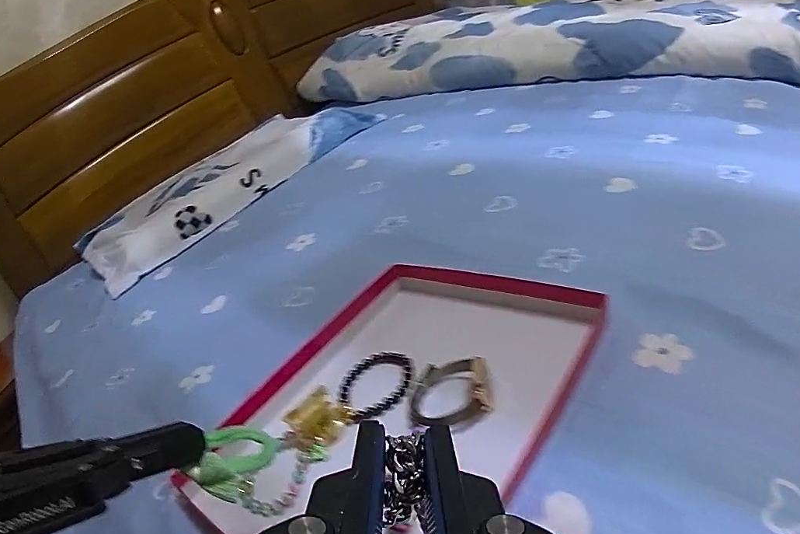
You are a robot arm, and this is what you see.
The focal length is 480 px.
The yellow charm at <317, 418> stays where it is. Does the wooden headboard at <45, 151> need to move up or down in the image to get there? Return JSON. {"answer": "down"}
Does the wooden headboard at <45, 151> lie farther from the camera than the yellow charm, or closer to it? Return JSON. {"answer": "farther"}
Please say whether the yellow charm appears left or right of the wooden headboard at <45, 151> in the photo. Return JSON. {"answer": "right"}
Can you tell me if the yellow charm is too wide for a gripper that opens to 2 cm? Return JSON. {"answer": true}
